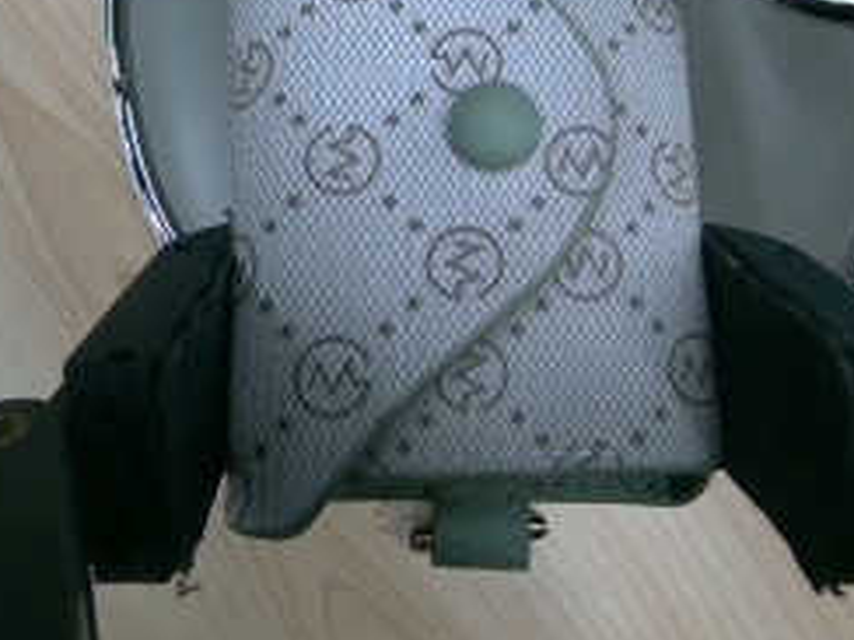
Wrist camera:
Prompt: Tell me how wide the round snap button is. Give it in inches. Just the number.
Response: 0.4

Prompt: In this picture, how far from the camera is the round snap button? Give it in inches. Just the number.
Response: 3.3

